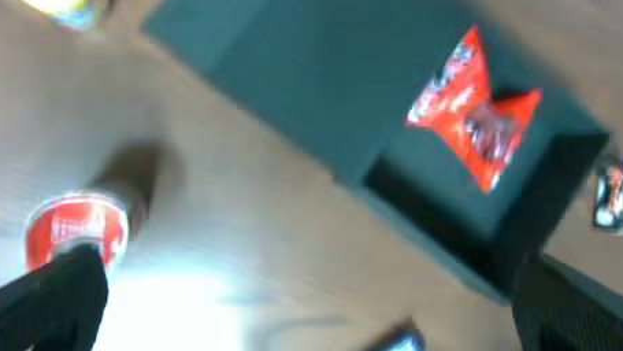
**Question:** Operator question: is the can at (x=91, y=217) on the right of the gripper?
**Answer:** No.

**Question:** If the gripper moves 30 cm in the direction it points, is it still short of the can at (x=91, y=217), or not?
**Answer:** No.

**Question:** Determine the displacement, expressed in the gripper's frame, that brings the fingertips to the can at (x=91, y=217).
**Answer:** 15.9 cm left, 14.1 cm down and 19.1 cm forward.

